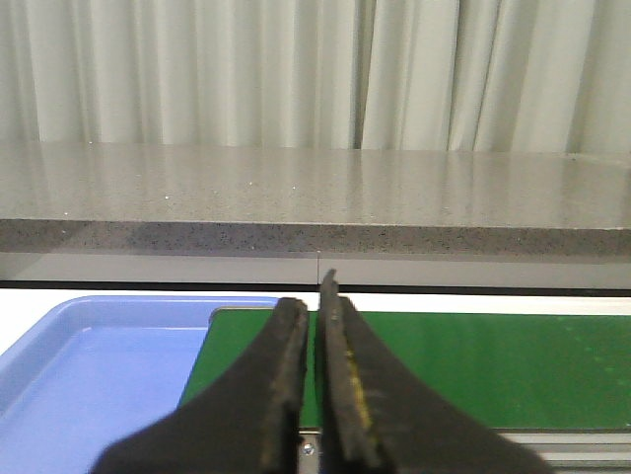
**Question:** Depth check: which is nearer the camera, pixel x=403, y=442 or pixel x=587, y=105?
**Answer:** Pixel x=403, y=442 is nearer the lens.

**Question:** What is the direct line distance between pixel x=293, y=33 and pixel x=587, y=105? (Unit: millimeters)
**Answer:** 747 mm or so.

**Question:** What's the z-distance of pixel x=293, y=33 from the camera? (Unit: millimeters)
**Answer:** It's 1110 mm away.

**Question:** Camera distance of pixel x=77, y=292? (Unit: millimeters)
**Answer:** Roughly 630 mm from the viewpoint.

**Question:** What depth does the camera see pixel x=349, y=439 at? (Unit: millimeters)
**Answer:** It's roughly 69 mm from the lens.

